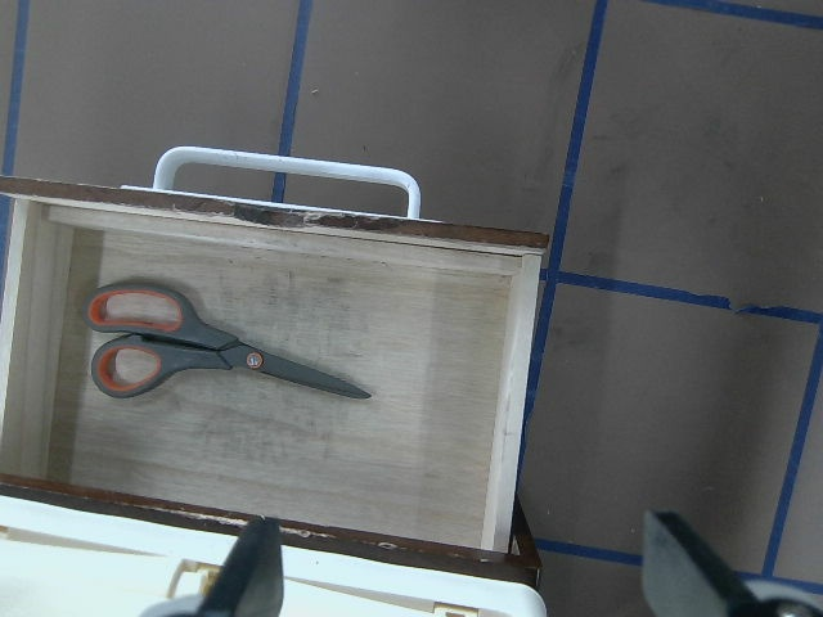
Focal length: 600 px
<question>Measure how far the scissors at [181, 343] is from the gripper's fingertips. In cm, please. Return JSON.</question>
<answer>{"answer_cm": 29.5}</answer>
